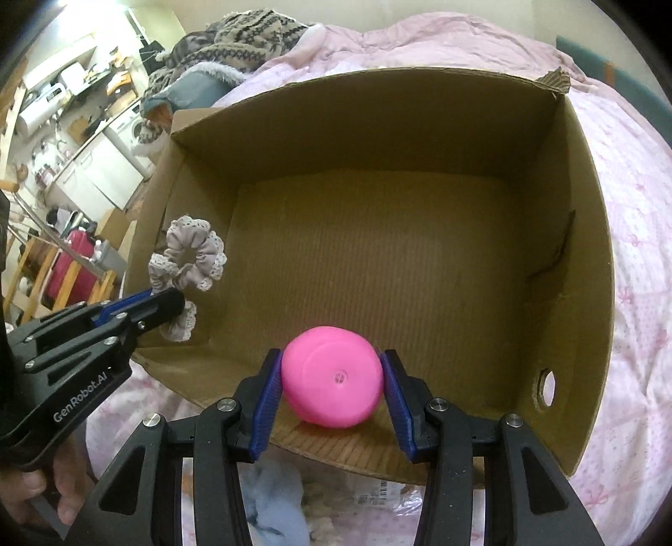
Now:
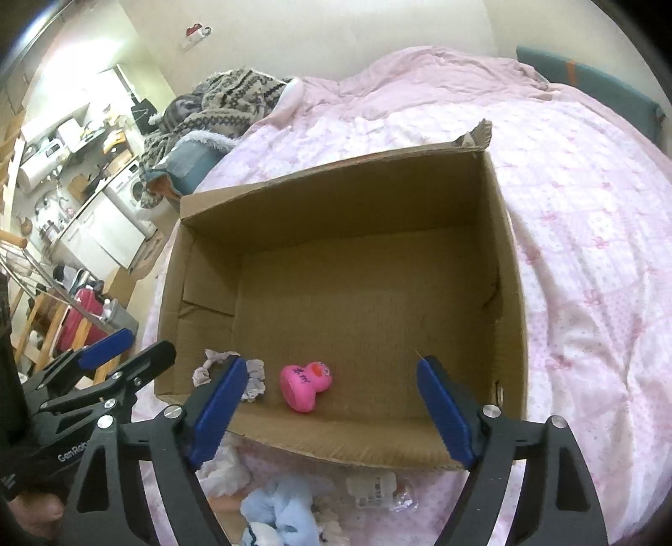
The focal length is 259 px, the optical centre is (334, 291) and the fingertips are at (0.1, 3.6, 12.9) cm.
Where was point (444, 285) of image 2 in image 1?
[485, 243]
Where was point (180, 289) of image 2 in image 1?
[160, 216]
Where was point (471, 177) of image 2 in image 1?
[539, 121]
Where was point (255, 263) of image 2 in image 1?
[254, 193]
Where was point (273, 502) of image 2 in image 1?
[254, 495]
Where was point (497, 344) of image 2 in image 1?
[551, 324]
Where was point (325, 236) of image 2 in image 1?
[345, 165]
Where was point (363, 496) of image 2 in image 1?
[364, 492]
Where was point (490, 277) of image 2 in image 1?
[550, 242]
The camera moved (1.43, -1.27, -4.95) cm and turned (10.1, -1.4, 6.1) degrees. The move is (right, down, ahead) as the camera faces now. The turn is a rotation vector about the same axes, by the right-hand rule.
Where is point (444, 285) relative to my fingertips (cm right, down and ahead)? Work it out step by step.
Match in image 1: (485, 243)
Lens distortion: too large to triangulate
Depth by eye ≈ 21.4 cm
Right of the camera ≈ 9.7 cm
Down from the camera ≈ -0.5 cm
From the fingertips = (right, down, depth) - fingertips = (9.7, -0.5, 21.4) - (0.1, 3.6, 12.9) = (9.6, -4.1, 8.5) cm
Would closing now pinch that exact spot? no
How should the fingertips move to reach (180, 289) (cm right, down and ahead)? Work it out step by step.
Match in image 1: (160, 216)
Lens distortion: too large to triangulate
Depth by eye ≈ 23.0 cm
Right of the camera ≈ -15.6 cm
Down from the camera ≈ -0.2 cm
From the fingertips = (right, down, depth) - fingertips = (-15.6, -0.2, 23.0) - (0.1, 3.6, 12.9) = (-15.7, -3.8, 10.1) cm
Would closing now pinch that exact spot? no
